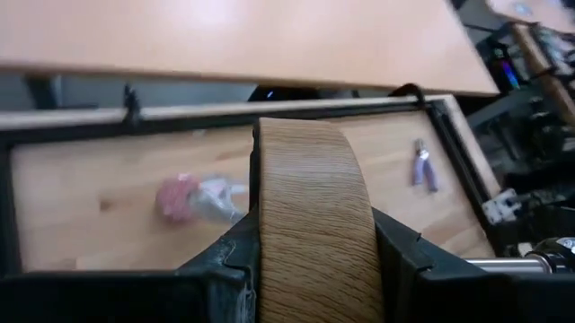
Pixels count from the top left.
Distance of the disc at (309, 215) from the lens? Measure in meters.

Roughly 0.090 m from the viewpoint.

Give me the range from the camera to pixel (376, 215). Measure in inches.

3.9 in, roughly.

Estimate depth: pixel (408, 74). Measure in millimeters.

Around 843 mm.

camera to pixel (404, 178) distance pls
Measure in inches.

Its depth is about 25.3 in.

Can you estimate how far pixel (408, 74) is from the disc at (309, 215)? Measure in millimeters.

It comes to 871 mm.

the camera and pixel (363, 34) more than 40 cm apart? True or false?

True.

